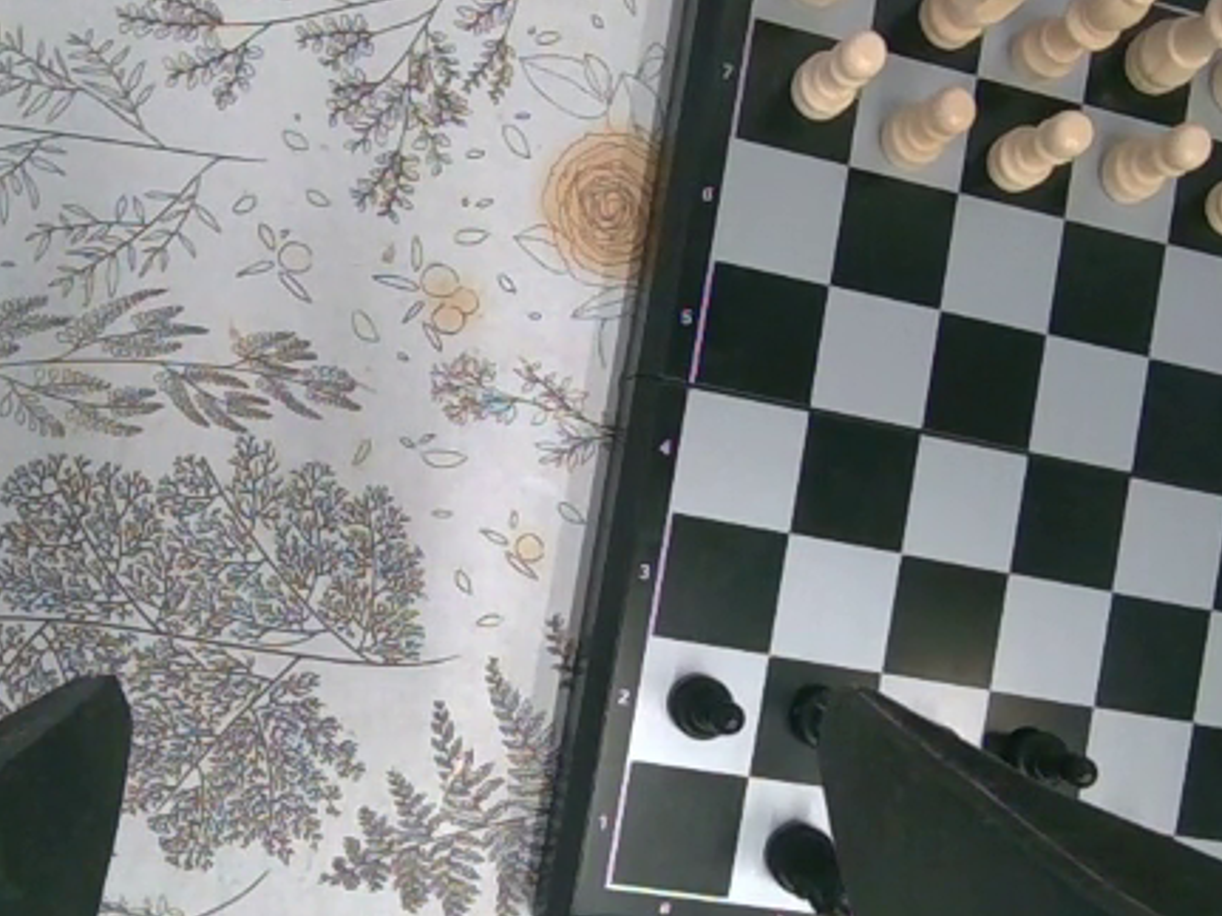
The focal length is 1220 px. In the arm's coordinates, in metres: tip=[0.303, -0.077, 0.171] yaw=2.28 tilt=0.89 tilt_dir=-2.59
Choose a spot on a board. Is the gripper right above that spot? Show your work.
Board: pixel (1070, 469)
Where the gripper would land: (369, 632)
Error right in the image ≈ 0.185 m
Error up in the image ≈ 0.043 m
Image right, in the arm's axes = (cos(yaw), sin(yaw)) = (cos(2.28), sin(2.28)) = (-0.651, 0.759)
Image up, in the arm's axes = (-sin(yaw), cos(yaw)) = (-0.759, -0.651)
Move = error right × image right + error up × image up = 0.185 × (-0.651, 0.759) + 0.043 × (-0.759, -0.651) = (-0.153, 0.112) m
New position = tip + move = (0.303, -0.077) + (-0.153, 0.112) = (0.150, 0.035) m
Distance to move = √((-0.153)² + 0.112²) = 0.190 m
Lined up (within 0.02 m)? 0.190 ≥ 0.02, so no
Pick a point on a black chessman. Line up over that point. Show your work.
Black chessman: pixel (803, 860)
Where the gripper would land: (369, 632)
Error right in the image ≈ 0.107 m
Error up in the image ≈ -0.058 m
Image right, in the arm's axes = (cos(yaw), sin(yaw)) = (cos(2.28), sin(2.28)) = (-0.651, 0.759)
Image up, in the arm's axes = (-sin(yaw), cos(yaw)) = (-0.759, -0.651)
Move = error right × image right + error up × image up = 0.107 × (-0.651, 0.759) + (-0.058) × (-0.759, -0.651) = (-0.026, 0.119) m
New position = tip + move = (0.303, -0.077) + (-0.026, 0.119) = (0.277, 0.042) m
Distance to move = √((-0.026)² + 0.119²) = 0.122 m
Lined up to begin with (within 0.02 m)? 0.122 ≥ 0.02, so no
